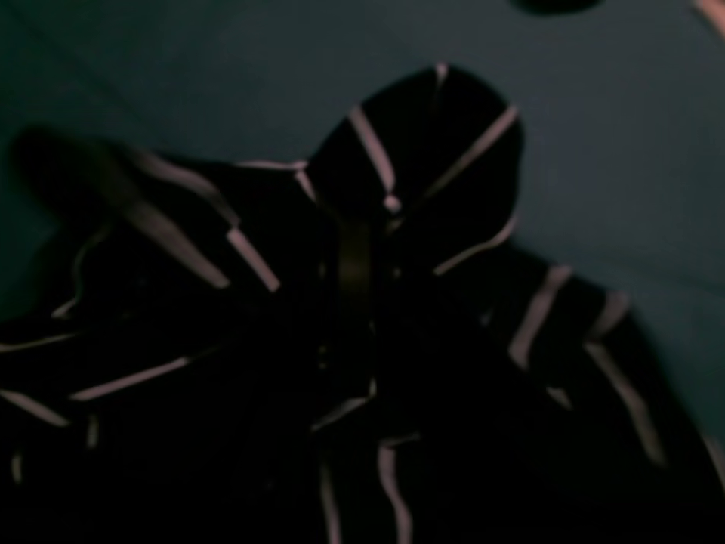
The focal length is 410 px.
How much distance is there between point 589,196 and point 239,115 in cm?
15.7

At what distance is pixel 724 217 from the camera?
199 mm

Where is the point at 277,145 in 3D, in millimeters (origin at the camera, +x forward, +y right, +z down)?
(165, -34, -50)

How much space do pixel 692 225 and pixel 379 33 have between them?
0.171 meters

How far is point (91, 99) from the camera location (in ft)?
0.510

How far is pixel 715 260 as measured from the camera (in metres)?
0.195

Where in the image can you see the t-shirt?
[145,362]

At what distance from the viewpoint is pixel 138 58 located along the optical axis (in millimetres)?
160

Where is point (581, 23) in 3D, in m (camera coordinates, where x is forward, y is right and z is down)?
(0.200, 0.107, -0.121)

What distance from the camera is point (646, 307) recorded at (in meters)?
0.185

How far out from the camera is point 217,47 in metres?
0.166

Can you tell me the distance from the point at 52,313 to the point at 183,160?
0.067 metres

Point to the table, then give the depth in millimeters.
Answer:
(674, 189), 196 millimeters

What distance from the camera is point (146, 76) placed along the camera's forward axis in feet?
0.525

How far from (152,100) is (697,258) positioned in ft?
0.816

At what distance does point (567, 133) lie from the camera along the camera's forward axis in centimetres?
19.0
